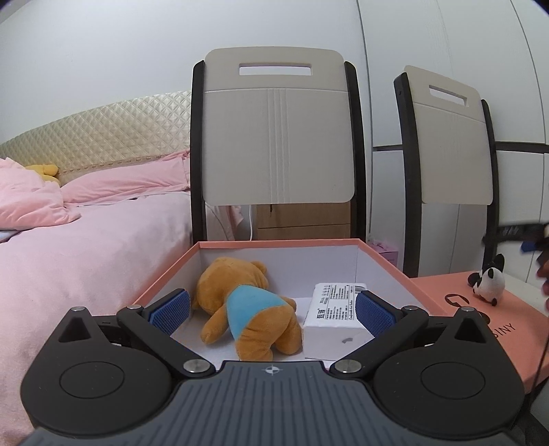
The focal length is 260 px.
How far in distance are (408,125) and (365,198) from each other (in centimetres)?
18.9

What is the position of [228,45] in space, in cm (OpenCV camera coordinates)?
(-23.2, -98.4, 109.6)

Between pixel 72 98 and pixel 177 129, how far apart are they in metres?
0.807

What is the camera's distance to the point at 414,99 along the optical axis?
0.439 meters

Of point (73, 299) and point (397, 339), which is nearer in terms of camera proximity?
point (397, 339)

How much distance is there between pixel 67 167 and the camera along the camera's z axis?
1.030 m

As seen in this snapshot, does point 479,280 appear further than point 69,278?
Yes

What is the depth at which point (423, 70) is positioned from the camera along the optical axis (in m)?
0.438

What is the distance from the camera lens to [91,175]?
793mm

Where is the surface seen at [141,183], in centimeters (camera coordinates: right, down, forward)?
(-45.0, -16.0, 79.5)

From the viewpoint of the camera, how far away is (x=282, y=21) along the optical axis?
3.555ft

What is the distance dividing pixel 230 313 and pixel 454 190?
1.746 ft

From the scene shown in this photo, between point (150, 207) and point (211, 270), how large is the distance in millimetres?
216

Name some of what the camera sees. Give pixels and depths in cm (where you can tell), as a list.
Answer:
- pink bed (79, 247): 24.2 cm
- salmon lid (519, 353)
- open salmon box (285, 244): 44.4 cm
- small panda plush (488, 283): 29.8 cm
- blue shirt (245, 309): 29.8 cm
- white labelled carton (334, 310): 30.5 cm

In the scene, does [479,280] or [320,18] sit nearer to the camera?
[479,280]

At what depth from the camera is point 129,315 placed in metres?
0.084

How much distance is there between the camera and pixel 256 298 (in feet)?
1.026

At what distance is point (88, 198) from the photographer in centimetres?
73.5
